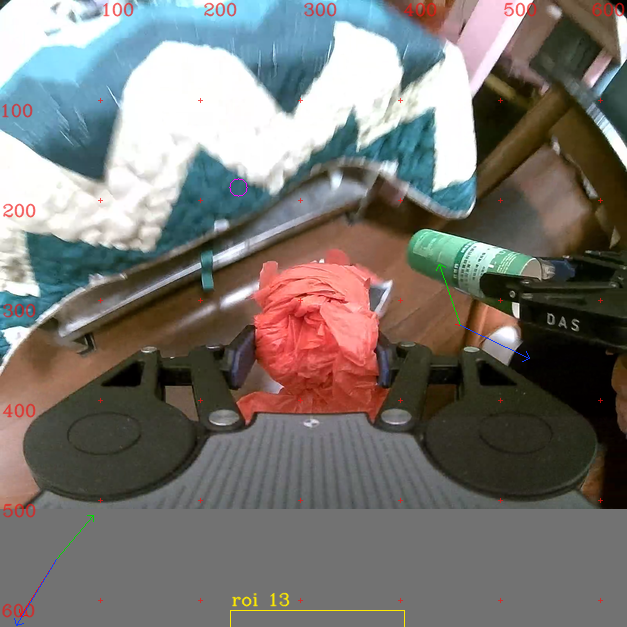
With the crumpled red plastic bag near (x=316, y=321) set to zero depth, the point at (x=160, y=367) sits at -1.6 inches.
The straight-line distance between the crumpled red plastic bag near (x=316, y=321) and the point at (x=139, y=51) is 8.7 inches.
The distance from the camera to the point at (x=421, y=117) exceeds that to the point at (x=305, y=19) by 4.5 inches.
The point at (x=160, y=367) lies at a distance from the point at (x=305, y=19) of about 10.8 inches.
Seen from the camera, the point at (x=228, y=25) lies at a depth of 6.7 inches.
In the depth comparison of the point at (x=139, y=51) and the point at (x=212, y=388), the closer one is the point at (x=212, y=388).
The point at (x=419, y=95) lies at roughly 10.8 inches from the camera.
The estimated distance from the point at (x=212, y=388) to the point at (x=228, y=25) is 9.7 inches.
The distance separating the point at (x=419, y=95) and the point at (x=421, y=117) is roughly 1.4 inches.
